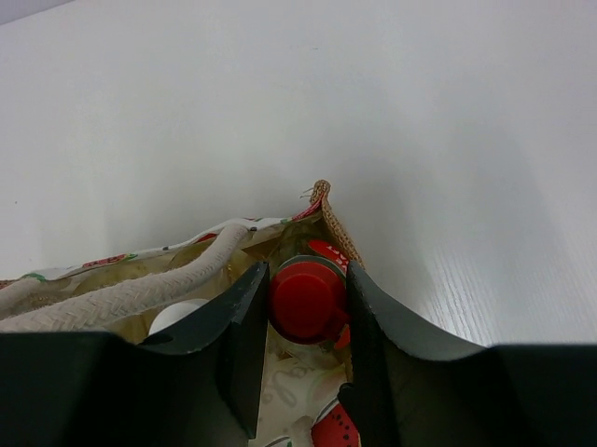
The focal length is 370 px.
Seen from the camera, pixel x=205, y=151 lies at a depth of 13.8 inches.
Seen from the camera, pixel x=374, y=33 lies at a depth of 13.9 inches.
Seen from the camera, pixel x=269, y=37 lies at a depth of 14.2 inches.
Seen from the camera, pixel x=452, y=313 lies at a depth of 12.2 inches.
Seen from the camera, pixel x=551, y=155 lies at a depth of 12.6 inches.
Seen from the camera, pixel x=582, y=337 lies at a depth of 11.7 inches.
